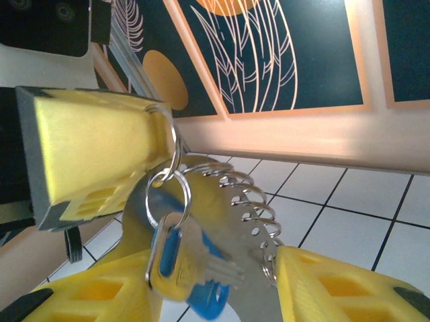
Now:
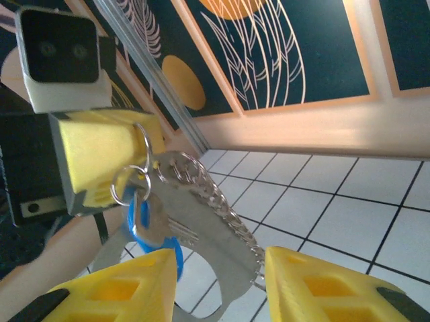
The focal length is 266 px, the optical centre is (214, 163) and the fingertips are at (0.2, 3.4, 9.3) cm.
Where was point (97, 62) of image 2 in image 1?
[87, 31]
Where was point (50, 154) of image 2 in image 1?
[15, 144]
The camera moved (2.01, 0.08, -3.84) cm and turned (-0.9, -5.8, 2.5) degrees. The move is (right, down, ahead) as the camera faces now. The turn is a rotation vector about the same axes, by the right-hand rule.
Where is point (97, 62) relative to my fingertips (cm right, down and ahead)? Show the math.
Same point in image 1: (87, 31)
Lens distortion: small
Without the rotation = (87, 31) rotated by (0.9, 5.8, -2.5) degrees = (112, 36)
Disparity in y = 36 - 62 = -26 px
Pixels from centre = 36 - 163 = -127 px
Depth = (focal length × move down - pixels from centre × move ahead) / disparity = (266 × 0.08 - (-127) × (-3.84)) / (-26) = (21.28 - 487.68) / (-26) = -466.4 / (-26) = 17.9 cm
Right of the camera = (x - centre x) × depth / focal length = (97 - 214) × 17.9 / 266 = -7.9 cm
Down from the camera = (y - centre y) × depth / focal length = (62 - 163) × 17.9 / 266 = -6.8 cm
From the fingertips = (right, down, depth) - fingertips = (-7.9, -6.8, 17.9) - (0.2, 3.4, 9.3) = (-8.1, -10.2, 8.6) cm
Is that point where the fingertips would close? no
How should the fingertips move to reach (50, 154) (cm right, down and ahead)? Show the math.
Same point in image 1: (15, 144)
Lens distortion: small
Without the rotation = (15, 144) rotated by (0.9, 5.8, -2.5) degrees = (53, 149)
Disparity in y = 149 - 154 = -5 px, too small to triangulate
Depth ≈ 16.4 cm
Right of the camera = (x - centre x) × depth / focal length = (50 - 214) × 16.4 / 266 = -10.1 cm
Down from the camera = (y - centre y) × depth / focal length = (154 - 163) × 16.4 / 266 = -0.6 cm
From the fingertips = (right, down, depth) - fingertips = (-10.1, -0.6, 16.4) - (0.2, 3.4, 9.3) = (-10.3, -4.0, 7.1) cm
Is that point where the fingertips would close? no
